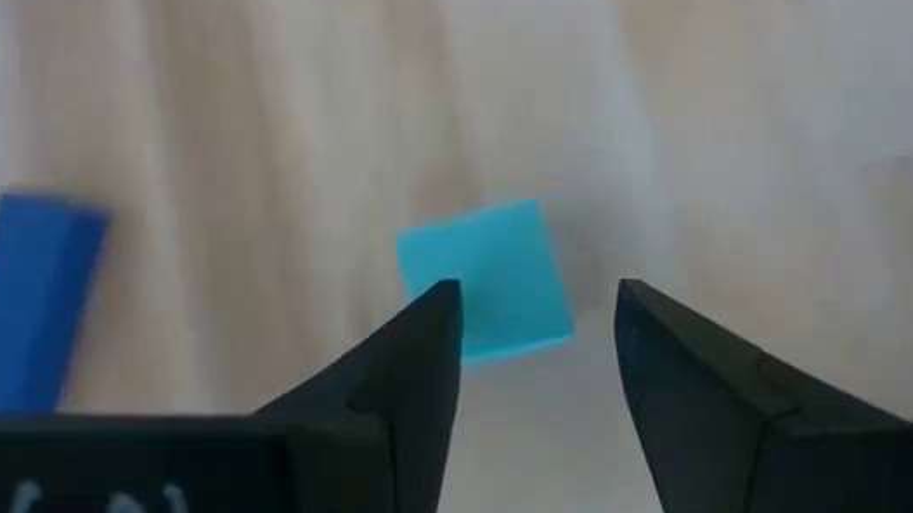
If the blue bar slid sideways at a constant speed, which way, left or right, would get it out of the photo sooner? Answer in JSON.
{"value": "left"}

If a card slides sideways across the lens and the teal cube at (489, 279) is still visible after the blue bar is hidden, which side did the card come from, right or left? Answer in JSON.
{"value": "left"}

